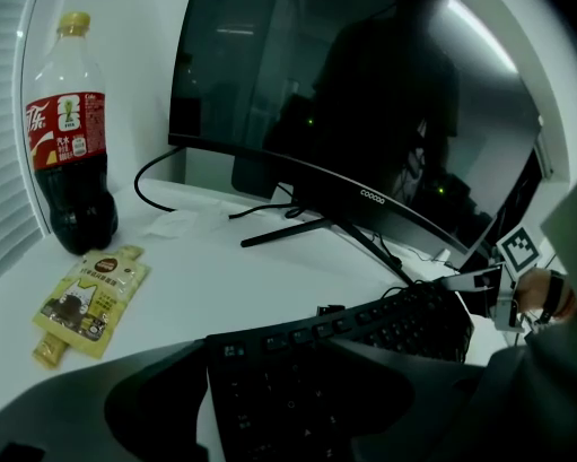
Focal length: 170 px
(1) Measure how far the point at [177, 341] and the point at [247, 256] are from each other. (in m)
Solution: I get 0.129 m.
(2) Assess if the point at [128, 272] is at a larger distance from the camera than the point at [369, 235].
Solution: No.
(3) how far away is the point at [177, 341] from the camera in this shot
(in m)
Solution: It's roughly 0.098 m from the lens.
